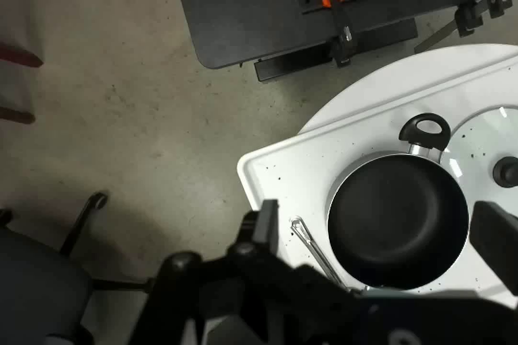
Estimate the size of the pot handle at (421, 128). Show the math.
True size: about 7.9 cm
Edges: (405, 124), (450, 136)
Size in the image = sqrt((450 - 405)^2 + (136 - 124)^2) = 47 px
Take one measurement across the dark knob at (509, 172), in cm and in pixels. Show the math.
True size: about 5.8 cm
Edges: (502, 158), (516, 185)
Size in the image = sqrt((516 - 502)^2 + (185 - 158)^2) = 30 px
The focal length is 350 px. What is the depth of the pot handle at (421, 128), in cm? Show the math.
Depth = focal length * true size / size in the image = 350 * 7.9 / 47 = 58.8 cm
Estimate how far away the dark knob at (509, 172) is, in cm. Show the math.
Depth = focal length * true size / size in the image = 350 * 5.8 / 30 = 67.7 cm
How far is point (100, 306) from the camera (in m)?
1.65
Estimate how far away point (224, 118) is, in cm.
148.9
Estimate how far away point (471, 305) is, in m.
0.09
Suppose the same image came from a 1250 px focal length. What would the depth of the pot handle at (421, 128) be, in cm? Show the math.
Depth = focal length * true size / size in the image = 1250 * 7.9 / 47 = 210.1 cm
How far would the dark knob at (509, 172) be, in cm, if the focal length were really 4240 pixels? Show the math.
Depth = focal length * true size / size in the image = 4240 * 5.8 / 30 = 819.7 cm
